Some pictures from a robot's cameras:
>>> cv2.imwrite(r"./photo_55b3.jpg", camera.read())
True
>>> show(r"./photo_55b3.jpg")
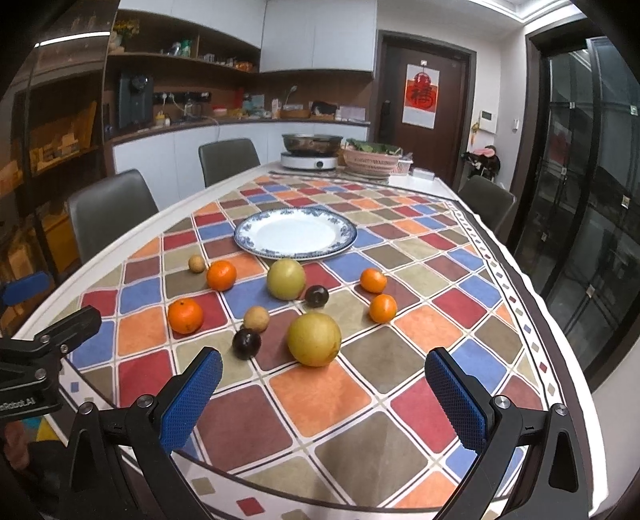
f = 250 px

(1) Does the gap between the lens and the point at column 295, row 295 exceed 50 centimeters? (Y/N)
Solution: N
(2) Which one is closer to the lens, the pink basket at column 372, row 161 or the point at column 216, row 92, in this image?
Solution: the pink basket at column 372, row 161
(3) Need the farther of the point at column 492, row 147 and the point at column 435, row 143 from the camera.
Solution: the point at column 435, row 143
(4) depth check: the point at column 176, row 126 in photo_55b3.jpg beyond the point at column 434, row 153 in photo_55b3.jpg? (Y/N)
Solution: N
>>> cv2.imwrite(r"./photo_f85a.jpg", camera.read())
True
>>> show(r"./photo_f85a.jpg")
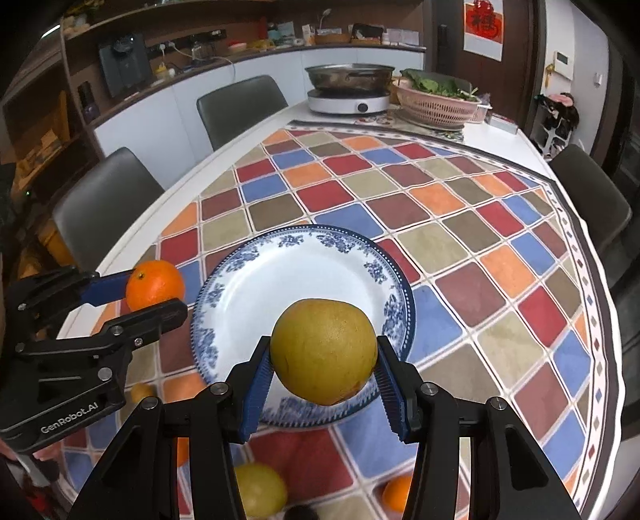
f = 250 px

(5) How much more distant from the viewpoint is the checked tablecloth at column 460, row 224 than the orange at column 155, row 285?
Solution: 18 centimeters
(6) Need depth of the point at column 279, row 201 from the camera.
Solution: 35 centimeters
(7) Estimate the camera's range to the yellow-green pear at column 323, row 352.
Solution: 9 centimeters
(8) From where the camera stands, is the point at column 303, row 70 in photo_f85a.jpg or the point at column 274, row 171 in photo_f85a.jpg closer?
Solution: the point at column 274, row 171 in photo_f85a.jpg
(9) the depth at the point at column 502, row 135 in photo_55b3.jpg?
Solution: 151 centimeters
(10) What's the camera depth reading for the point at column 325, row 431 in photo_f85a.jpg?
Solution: 17 centimeters
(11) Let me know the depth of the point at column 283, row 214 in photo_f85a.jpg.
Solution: 33 centimeters
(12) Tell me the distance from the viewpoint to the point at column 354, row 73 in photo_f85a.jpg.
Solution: 45 centimeters
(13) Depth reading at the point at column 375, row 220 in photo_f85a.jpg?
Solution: 31 centimeters
